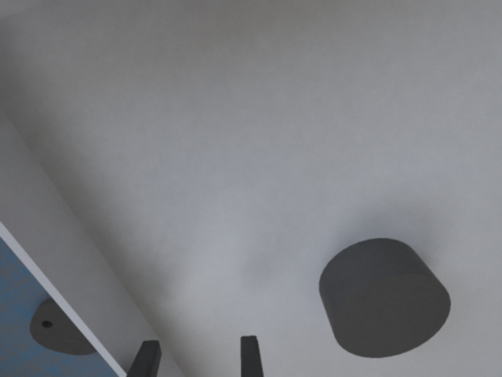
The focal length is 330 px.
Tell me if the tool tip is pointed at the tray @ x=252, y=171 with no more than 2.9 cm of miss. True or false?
False.
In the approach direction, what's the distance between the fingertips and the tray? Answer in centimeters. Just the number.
1.6
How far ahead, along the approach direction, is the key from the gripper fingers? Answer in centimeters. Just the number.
1.3
